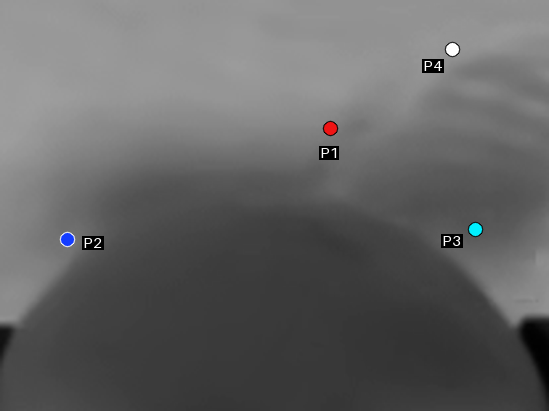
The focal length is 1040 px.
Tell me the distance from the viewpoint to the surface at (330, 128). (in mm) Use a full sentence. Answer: In this image, the depth of the surface at (330, 128) is roughly 356 mm.
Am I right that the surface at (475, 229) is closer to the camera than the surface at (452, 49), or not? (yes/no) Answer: no
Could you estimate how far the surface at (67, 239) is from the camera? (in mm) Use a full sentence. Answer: Looking through the camera, the surface at (67, 239) is about 343 mm away.
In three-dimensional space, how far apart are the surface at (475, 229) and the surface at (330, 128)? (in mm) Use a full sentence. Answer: A string stretched from the surface at (475, 229) to the surface at (330, 128) would measure 61 mm.
